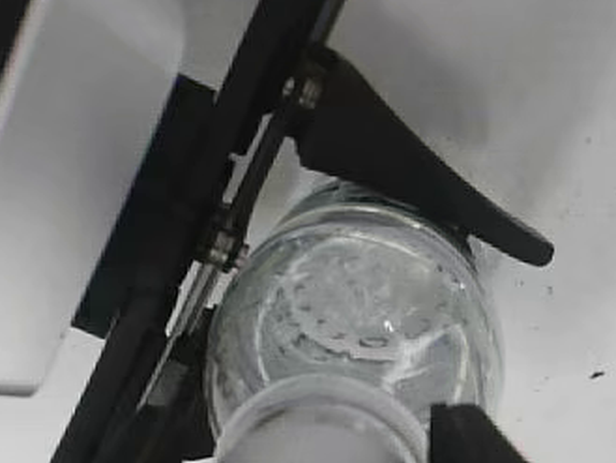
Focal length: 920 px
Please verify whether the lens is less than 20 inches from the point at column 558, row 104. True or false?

True.

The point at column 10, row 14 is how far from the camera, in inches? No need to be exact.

Around 5 inches.

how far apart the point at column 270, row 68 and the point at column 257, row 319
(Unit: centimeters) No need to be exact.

Around 6 centimeters.

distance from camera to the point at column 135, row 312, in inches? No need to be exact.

Around 8 inches.

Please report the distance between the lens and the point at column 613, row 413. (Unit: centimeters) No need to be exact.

Around 28 centimeters.

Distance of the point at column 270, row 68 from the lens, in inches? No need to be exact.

Around 8 inches.

